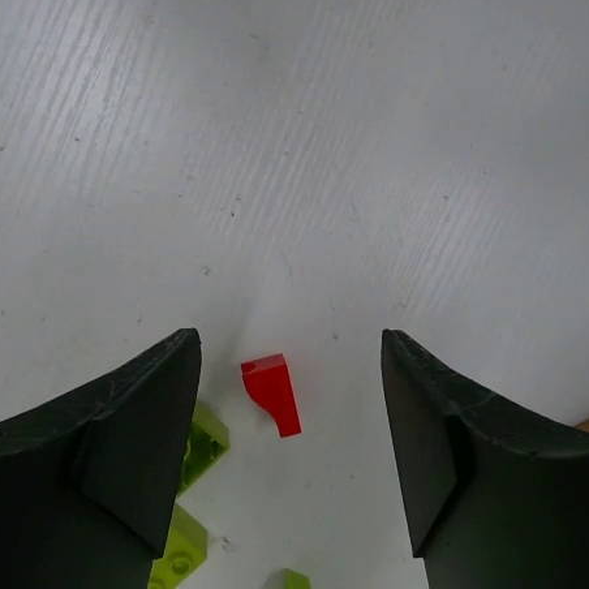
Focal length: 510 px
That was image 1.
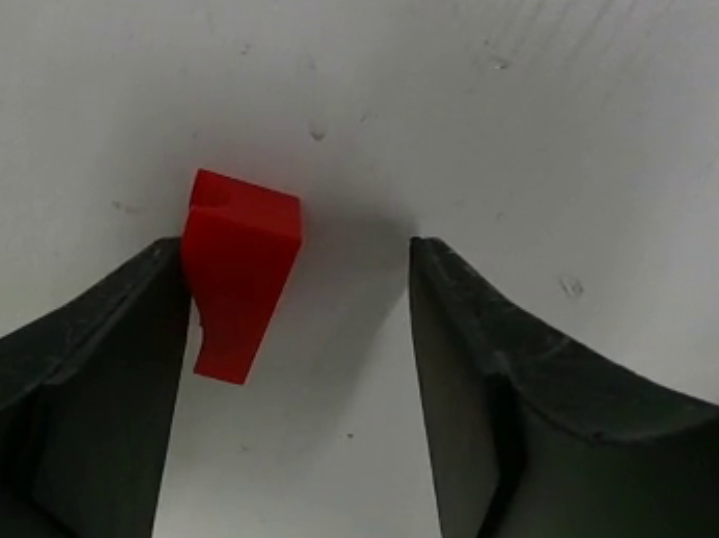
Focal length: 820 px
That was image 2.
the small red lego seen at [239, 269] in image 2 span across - 0.7 inches
